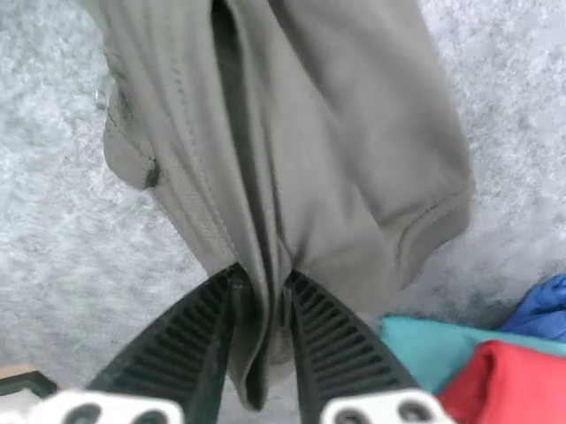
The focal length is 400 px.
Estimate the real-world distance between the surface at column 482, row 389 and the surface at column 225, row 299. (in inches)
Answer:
Best guess: 4.7 inches.
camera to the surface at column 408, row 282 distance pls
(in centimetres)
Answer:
20.0 centimetres from the camera.
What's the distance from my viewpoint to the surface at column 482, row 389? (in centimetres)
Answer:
Maybe 16.2 centimetres.
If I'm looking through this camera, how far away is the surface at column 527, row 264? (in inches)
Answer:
The camera is 8.6 inches from the surface at column 527, row 264.
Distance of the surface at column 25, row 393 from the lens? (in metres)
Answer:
Maybe 0.183 metres.
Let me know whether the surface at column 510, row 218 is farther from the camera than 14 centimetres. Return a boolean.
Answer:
True
